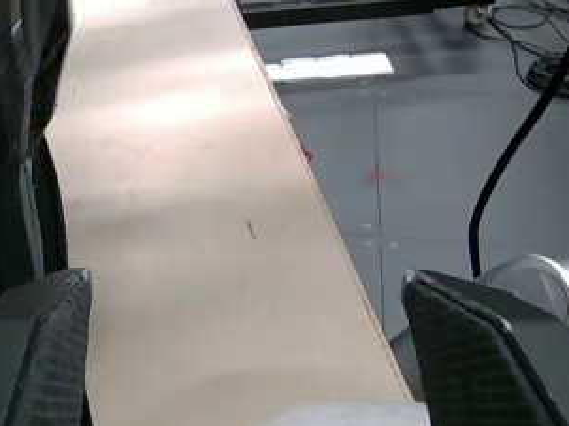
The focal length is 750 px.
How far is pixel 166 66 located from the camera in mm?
363

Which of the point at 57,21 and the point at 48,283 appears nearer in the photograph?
the point at 48,283

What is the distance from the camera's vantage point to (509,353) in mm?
77

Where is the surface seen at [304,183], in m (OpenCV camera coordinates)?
(0.007, -0.012, 0.298)

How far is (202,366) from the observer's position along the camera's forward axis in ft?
0.758

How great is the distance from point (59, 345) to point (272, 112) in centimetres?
26.5

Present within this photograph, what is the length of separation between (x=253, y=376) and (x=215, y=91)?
15.9 cm

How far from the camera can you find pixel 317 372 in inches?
9.20

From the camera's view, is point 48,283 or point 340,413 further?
point 340,413

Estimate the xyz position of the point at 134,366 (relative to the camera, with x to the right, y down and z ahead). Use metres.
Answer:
(-0.048, 0.048, 0.230)

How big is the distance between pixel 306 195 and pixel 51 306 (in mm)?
219

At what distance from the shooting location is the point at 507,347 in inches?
3.07

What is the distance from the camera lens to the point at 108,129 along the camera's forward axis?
325mm

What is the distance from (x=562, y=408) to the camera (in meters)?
0.069

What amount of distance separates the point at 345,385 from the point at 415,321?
0.444ft

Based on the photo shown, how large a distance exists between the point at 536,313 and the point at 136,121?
0.878 ft

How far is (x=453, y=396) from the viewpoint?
9.0 cm

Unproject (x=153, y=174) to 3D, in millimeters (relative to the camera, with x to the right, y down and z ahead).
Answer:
(-54, -16, 301)

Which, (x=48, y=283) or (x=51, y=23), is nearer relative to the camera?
(x=48, y=283)

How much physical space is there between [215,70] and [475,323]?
0.293 meters

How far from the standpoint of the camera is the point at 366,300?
0.853 feet
